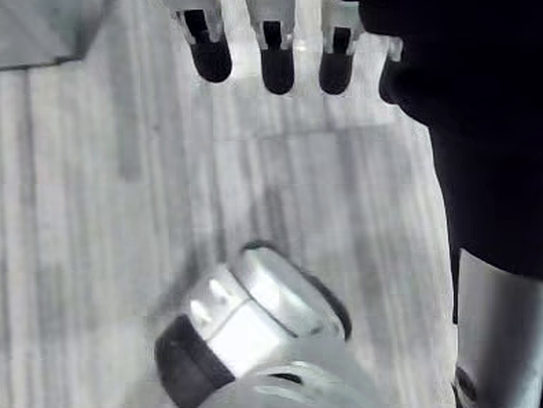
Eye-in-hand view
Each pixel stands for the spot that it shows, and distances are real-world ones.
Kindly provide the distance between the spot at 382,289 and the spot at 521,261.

Measured point to point, the spot at 382,289 and the spot at 521,261 are 614 mm apart.

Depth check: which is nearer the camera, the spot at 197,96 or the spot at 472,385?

Between the spot at 197,96 and the spot at 472,385, the one more in the foreground is the spot at 472,385.

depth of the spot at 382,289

Seen from the camera, the spot at 382,289 lies at a depth of 647 mm.

